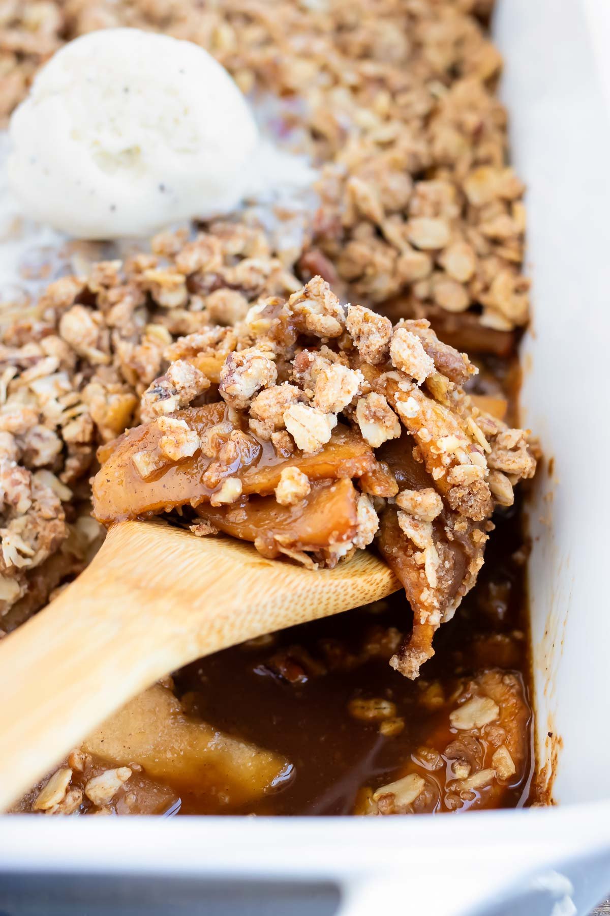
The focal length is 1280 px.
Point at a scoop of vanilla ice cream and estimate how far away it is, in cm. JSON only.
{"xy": [129, 137], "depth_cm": 30.1}
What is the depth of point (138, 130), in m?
0.301
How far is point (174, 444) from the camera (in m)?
0.248
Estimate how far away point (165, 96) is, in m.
0.300
